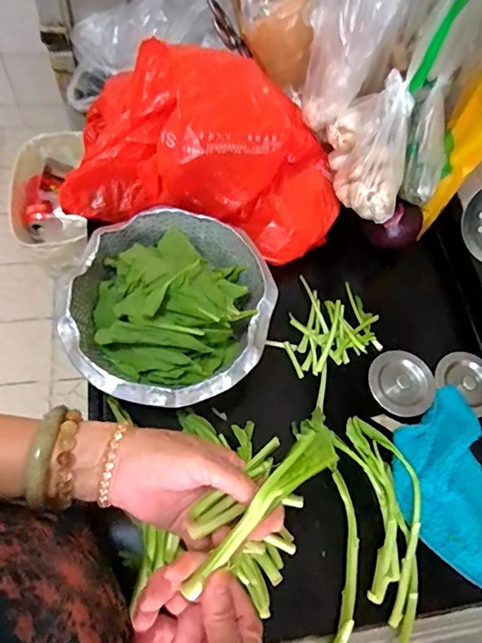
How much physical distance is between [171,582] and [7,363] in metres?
1.297

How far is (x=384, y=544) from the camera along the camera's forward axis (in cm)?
54.5

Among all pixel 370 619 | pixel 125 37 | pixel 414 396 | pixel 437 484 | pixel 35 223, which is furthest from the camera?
pixel 35 223

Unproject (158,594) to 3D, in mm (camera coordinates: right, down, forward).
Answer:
(-57, 188, 336)

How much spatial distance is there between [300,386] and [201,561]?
12.06 inches

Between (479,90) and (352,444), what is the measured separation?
0.459 metres

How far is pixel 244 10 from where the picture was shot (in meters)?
0.603

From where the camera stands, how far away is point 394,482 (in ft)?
1.893

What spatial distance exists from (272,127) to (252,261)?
15.4 cm

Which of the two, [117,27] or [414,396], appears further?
[117,27]

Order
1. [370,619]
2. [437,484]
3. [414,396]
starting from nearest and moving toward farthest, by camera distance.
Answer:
[370,619] < [437,484] < [414,396]

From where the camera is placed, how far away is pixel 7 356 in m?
1.468

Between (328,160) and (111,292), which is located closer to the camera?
(111,292)

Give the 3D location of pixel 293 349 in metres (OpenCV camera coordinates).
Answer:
(0.069, 0.037, 0.643)

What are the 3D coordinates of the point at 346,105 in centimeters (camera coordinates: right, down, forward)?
(13.1, -26.8, 60.3)

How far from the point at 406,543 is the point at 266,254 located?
0.392 metres

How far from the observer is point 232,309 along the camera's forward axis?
1.820 feet

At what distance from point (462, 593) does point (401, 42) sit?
63.6 centimetres

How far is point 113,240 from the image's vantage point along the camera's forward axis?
60.4 cm

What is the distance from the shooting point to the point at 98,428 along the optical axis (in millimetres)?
373

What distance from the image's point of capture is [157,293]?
530mm

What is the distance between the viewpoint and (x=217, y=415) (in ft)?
1.977

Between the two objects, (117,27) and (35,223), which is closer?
(117,27)
